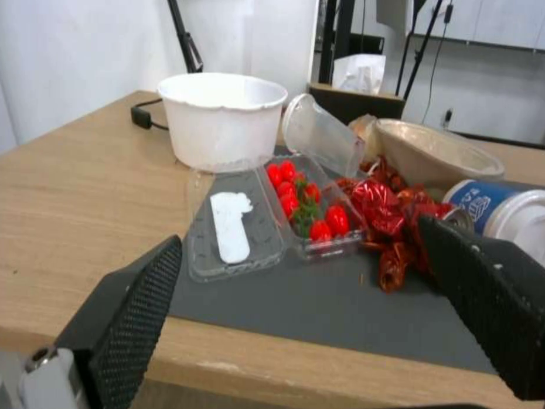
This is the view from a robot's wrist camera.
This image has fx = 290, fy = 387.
Quick one: depth of the spot at pixel column 308, row 323?
approx. 254 mm
How far away does the spot at pixel column 478, row 28 sit from the point where this was shot?
approx. 2180 mm
Quick one: depth of the spot at pixel column 535, row 234?
approx. 284 mm
Based on this photo, what's the distance between the spot at pixel column 336, row 169 and the spot at pixel column 214, row 275?
approx. 286 mm
Checking: how far is the spot at pixel column 192, row 123 from my camera right now?
approx. 423 mm
Please compute the straight-line distance between the spot at pixel column 192, row 123 and the spot at pixel column 308, row 323.
approx. 282 mm
